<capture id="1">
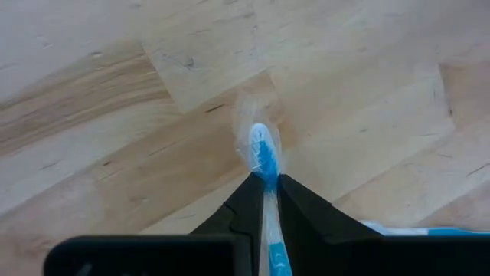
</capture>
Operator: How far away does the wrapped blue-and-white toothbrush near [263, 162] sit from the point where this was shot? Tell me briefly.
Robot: 0.133 meters or so.
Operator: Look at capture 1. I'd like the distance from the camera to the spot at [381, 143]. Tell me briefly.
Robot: Somewhere near 0.146 meters.
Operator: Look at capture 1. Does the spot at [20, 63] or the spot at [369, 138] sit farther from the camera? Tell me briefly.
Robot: The spot at [369, 138], by depth.
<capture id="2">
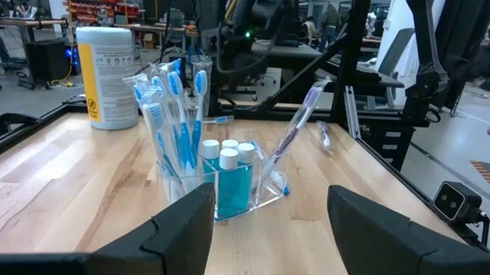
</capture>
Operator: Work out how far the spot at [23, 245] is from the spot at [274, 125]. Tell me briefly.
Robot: Just about 0.587 meters.
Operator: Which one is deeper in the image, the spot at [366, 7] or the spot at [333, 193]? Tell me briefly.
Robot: The farther one is the spot at [366, 7].
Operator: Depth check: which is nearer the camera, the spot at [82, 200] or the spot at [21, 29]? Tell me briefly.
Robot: Going with the spot at [82, 200].
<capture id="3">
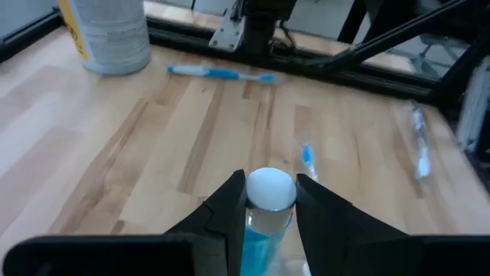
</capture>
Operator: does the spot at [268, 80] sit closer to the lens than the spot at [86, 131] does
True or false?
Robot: false
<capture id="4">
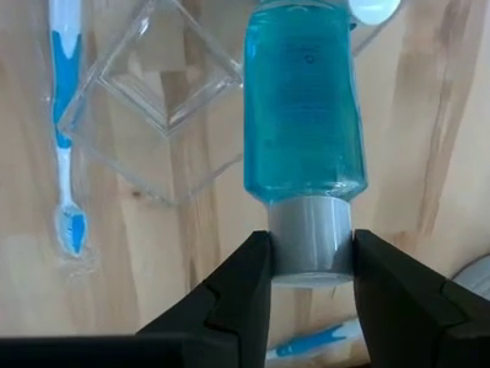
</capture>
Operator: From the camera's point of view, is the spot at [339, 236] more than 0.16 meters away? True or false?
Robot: false
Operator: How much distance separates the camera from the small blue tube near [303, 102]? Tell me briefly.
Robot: 0.108 meters or so.
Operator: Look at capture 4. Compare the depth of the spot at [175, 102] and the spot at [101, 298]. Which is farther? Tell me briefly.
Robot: The spot at [101, 298] is deeper.
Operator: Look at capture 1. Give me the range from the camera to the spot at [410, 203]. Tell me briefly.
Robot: Looks like 0.158 meters.
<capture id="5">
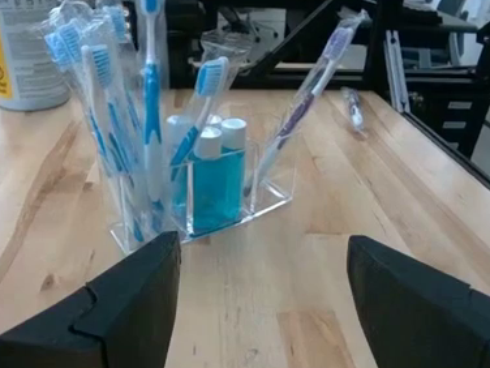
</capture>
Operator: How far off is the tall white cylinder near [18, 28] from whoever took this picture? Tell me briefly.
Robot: Depth: 0.567 meters.
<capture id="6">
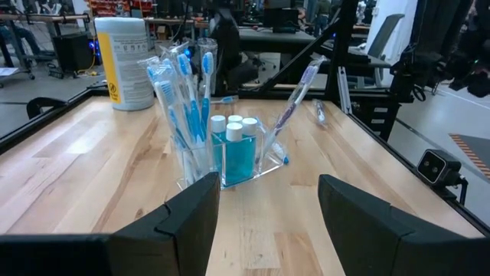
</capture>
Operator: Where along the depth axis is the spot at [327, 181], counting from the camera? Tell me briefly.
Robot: Estimated at 0.097 meters.
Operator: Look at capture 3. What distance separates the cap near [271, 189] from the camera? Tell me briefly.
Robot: It's about 0.101 meters away.
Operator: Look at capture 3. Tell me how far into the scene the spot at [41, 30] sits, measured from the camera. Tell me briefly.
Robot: Somewhere near 0.420 meters.
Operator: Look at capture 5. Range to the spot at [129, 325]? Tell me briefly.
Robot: Approximately 0.068 meters.
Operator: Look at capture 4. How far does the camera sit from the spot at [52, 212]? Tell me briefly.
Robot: It's 0.246 meters away.
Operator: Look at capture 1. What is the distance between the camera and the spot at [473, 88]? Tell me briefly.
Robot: Somewhere near 0.150 meters.
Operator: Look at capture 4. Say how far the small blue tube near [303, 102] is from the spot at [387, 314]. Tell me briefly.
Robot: About 0.058 meters apart.
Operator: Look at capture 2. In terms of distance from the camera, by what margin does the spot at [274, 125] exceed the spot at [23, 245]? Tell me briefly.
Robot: Something like 0.450 meters.
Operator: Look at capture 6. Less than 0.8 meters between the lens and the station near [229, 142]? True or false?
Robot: true
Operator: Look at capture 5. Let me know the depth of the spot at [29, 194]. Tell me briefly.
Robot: About 0.432 meters.
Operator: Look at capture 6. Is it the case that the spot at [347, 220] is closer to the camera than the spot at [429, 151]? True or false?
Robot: true
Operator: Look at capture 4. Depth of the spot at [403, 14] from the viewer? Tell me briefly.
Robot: The camera is 0.230 meters from the spot at [403, 14].
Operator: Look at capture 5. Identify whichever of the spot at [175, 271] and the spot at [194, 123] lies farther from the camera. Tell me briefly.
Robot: Probably the spot at [194, 123].
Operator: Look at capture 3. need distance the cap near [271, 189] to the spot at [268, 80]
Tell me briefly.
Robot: I get 0.353 meters.
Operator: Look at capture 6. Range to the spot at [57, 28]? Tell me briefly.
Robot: About 3.473 meters.
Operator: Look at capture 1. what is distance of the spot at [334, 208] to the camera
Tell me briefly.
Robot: 0.073 meters, roughly.
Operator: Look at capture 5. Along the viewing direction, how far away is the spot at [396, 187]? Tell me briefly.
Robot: Around 0.490 meters.
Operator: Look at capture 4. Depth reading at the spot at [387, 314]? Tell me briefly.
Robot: Roughly 0.077 meters from the viewpoint.
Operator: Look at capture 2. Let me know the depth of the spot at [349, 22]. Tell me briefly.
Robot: 0.711 meters, roughly.
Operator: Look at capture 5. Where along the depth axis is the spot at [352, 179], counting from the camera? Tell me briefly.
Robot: Roughly 0.499 meters.
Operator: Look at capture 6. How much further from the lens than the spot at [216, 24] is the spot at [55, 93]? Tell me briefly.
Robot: I'd say 2.327 meters.
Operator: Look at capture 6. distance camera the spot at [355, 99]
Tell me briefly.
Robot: The depth is 0.839 meters.
